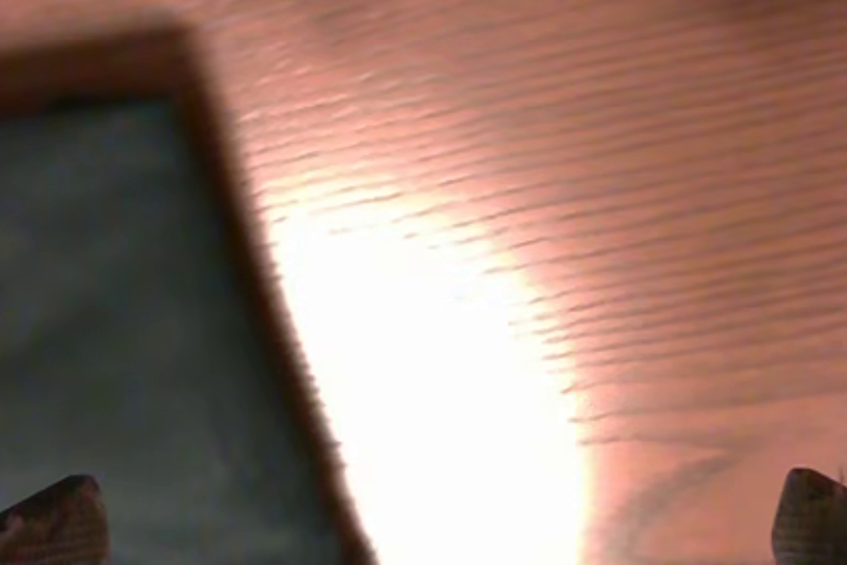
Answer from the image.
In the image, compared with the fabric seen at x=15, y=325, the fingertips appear lower.
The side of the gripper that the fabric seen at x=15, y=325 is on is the left.
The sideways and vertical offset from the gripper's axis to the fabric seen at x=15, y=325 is 12.2 cm left and 2.2 cm down.
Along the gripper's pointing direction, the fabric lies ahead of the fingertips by 9.9 cm.
